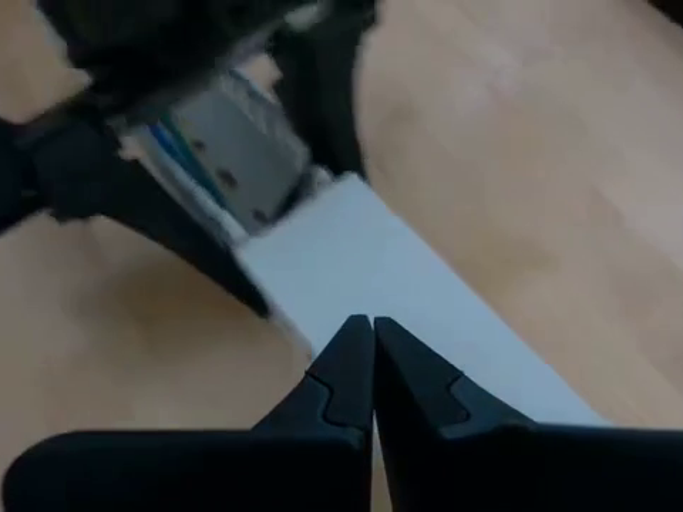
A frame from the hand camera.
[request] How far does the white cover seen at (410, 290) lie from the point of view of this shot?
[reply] 14.0 cm
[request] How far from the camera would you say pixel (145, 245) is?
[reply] 19.5 cm
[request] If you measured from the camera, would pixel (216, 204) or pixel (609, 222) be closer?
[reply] pixel (216, 204)
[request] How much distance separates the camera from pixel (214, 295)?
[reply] 18.8 cm
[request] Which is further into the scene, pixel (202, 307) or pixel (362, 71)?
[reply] pixel (362, 71)
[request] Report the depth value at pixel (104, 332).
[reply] 17.8 cm
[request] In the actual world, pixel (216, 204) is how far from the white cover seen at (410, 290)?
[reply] 6.9 cm
